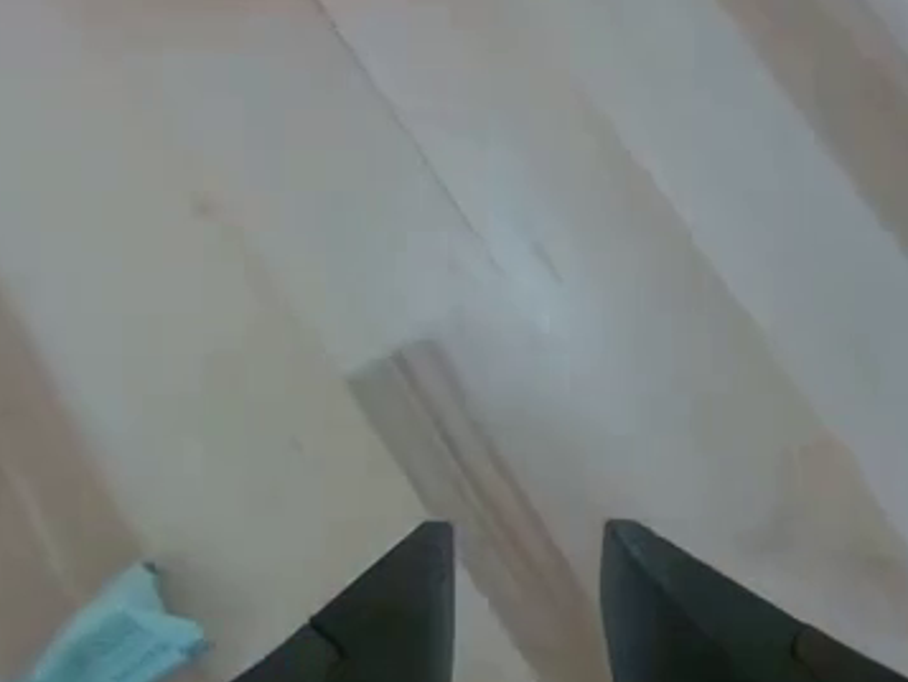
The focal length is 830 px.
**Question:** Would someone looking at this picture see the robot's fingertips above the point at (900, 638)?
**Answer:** Yes.

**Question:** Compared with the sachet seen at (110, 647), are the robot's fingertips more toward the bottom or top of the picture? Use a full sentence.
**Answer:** The robot's fingertips are nearer the top of the picture than the sachet seen at (110, 647).

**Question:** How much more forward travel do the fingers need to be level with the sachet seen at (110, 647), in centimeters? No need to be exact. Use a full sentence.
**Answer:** The along-axis distance from the fingertips to the sachet seen at (110, 647) works out to 3 cm.

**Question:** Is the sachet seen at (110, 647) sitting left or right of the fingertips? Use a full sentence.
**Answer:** With the gripper as reference, the sachet seen at (110, 647) sits to the left.

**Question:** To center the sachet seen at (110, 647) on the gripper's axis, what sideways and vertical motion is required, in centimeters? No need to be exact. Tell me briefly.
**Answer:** Move 7 cm to the left and 4 cm down.

